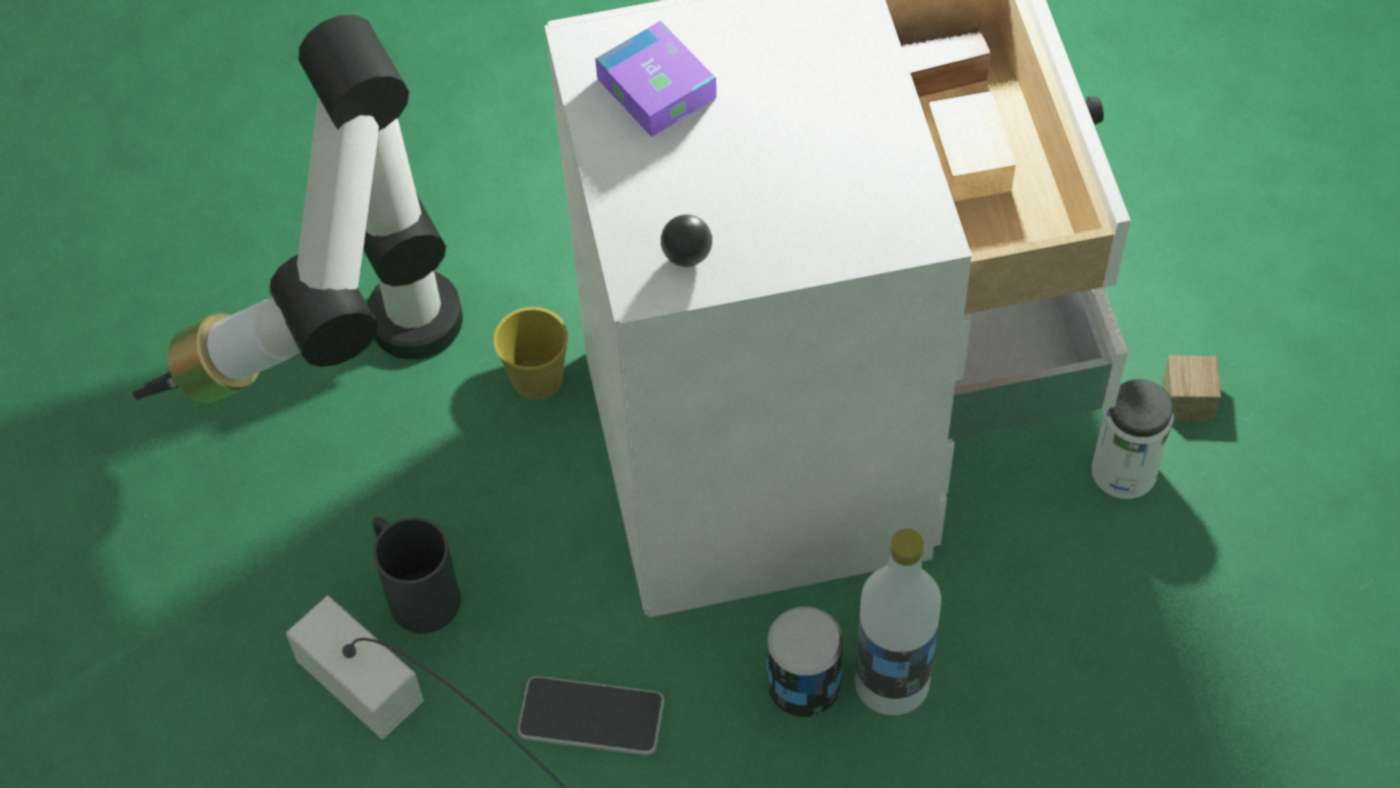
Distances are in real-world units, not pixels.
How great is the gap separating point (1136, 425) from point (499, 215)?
79.0 centimetres

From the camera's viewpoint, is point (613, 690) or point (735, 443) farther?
point (613, 690)

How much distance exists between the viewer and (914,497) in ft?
7.58

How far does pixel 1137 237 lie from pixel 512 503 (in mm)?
778

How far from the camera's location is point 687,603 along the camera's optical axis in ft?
7.88

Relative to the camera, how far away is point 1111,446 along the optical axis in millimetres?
2394

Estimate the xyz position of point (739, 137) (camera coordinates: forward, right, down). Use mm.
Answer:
(2035, 35, -225)

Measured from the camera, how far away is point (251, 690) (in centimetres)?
237.8

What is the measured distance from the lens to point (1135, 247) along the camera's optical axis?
263.9cm

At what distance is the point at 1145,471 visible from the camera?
2.42 meters

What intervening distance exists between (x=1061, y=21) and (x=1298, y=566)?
76.9 cm

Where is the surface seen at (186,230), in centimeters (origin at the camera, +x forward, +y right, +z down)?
(268.5, -59.5, -18.9)

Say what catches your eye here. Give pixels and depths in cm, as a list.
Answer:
- block (972, 146): 210.6 cm
- cube (1193, 387): 247.9 cm

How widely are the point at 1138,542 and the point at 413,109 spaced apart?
100.1 cm

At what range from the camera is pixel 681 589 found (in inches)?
93.39

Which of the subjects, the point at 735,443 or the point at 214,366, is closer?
the point at 735,443

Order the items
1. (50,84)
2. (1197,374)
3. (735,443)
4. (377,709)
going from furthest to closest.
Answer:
(50,84)
(1197,374)
(377,709)
(735,443)

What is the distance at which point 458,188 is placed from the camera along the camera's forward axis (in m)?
2.71
